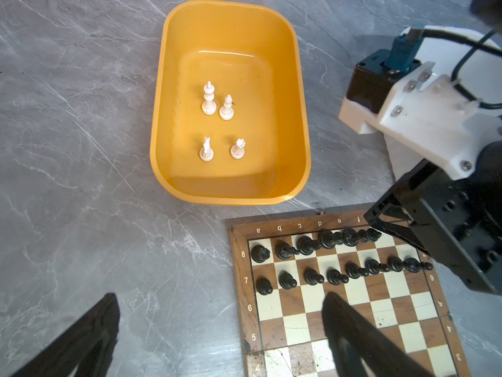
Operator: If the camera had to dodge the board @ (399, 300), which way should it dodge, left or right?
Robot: left
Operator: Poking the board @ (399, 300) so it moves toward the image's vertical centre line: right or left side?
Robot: right
